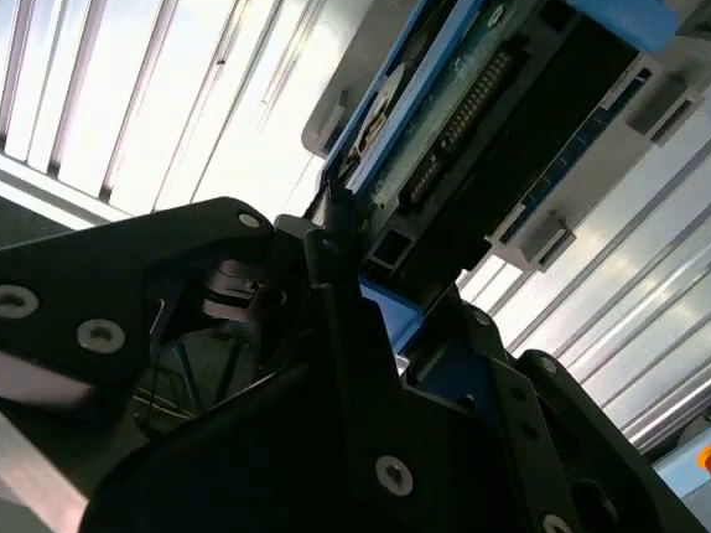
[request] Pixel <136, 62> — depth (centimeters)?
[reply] 32.0 cm.
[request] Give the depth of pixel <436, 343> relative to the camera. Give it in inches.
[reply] 5.2 in.
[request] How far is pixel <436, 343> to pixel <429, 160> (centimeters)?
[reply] 4.9 cm.
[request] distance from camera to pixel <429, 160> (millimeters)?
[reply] 118 mm.
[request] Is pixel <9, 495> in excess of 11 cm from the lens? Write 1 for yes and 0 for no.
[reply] 0
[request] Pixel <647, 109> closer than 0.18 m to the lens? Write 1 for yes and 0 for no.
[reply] 0
